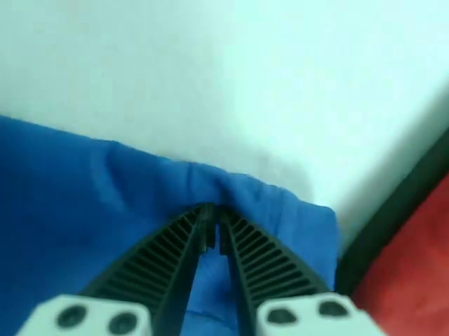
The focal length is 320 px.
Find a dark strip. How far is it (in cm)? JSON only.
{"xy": [393, 224], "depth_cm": 13.4}
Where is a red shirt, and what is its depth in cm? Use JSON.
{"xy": [413, 280], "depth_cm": 11.6}
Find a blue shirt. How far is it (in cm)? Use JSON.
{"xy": [69, 209], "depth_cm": 13.0}
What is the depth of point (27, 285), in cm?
13.3
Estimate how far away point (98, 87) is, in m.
0.130
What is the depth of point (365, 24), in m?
0.130
